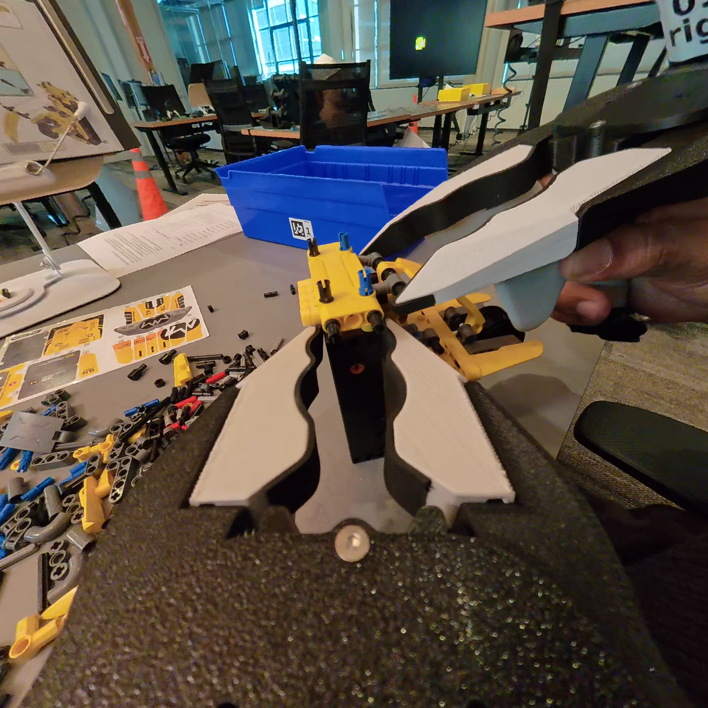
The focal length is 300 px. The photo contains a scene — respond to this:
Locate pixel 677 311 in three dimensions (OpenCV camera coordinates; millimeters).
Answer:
(177, -23, 163)

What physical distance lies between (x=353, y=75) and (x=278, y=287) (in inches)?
77.86

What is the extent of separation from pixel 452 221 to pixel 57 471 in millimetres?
299

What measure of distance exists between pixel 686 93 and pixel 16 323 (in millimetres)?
562

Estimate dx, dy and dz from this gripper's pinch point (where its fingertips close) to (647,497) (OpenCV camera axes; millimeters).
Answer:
(834, 424, 692)

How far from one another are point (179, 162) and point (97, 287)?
5.351 meters

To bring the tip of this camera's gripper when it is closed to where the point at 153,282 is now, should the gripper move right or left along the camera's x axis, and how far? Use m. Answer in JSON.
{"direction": "left", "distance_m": 0.271}

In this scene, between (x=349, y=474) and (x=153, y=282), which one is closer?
(x=349, y=474)

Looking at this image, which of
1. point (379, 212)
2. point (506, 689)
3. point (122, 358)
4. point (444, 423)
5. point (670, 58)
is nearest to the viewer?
point (506, 689)

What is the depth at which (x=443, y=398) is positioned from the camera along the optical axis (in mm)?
89

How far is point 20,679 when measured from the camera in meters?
0.130

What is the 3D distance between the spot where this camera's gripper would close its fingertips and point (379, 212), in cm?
24.6

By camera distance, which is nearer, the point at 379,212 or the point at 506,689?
the point at 506,689

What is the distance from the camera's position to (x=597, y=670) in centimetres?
3.9

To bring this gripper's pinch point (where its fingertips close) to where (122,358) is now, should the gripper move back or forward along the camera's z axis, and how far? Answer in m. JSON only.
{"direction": "forward", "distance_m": 0.135}

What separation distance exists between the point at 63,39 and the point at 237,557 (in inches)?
20.26

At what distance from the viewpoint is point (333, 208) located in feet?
1.233

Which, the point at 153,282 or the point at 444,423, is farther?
the point at 153,282

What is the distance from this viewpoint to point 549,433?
0.665 ft

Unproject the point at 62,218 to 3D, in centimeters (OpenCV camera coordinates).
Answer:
(-299.6, -139.3, 305.3)

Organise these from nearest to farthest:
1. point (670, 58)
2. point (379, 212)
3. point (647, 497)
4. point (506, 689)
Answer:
point (506, 689) → point (670, 58) → point (379, 212) → point (647, 497)

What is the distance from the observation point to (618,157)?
0.108m

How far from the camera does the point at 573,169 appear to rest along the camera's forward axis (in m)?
0.115

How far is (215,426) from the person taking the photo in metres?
0.079

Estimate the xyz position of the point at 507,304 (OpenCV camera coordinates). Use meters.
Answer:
(0.066, -0.021, 0.128)

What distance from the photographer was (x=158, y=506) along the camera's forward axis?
0.200ft

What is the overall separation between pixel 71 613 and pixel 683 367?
5.872 feet
